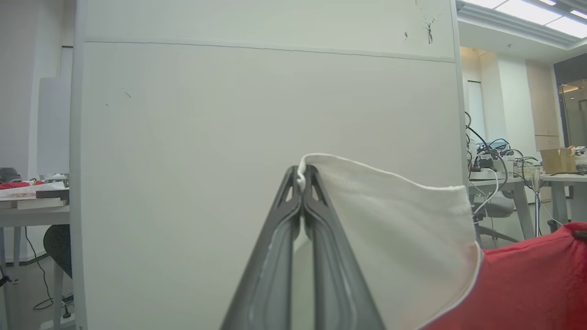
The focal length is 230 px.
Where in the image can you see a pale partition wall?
(229, 138)

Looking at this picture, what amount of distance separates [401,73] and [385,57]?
69 millimetres

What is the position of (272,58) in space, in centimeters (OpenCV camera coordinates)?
(-5.4, -26.1, 58.9)

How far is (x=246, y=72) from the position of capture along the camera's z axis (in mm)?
578

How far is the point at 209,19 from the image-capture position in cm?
57.6

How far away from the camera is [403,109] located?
684 mm

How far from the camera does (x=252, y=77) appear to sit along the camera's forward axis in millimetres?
580

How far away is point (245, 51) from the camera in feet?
1.90

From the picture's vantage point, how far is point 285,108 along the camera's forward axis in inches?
23.51

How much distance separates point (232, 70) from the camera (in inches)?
22.54

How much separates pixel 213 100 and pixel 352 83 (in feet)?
1.26

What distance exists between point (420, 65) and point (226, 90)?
0.58 meters

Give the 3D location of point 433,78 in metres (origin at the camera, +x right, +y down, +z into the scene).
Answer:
(0.434, -0.244, 0.681)

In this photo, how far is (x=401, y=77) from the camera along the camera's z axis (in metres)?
0.66

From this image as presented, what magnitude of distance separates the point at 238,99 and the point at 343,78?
29.4 centimetres
